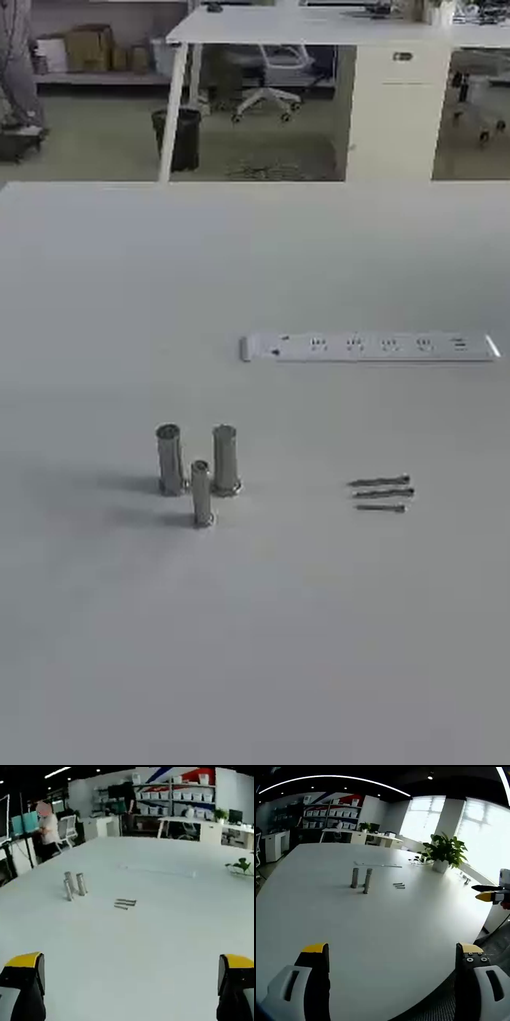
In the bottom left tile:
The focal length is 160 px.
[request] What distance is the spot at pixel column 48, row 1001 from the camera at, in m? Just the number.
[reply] 0.182
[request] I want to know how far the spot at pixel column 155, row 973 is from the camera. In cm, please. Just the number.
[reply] 22.1
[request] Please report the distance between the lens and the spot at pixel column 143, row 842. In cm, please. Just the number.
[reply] 86.2
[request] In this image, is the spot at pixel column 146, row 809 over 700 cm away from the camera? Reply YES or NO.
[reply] NO
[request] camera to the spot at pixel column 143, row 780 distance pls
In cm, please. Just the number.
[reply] 358.2
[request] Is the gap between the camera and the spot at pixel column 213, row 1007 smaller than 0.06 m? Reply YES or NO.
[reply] NO
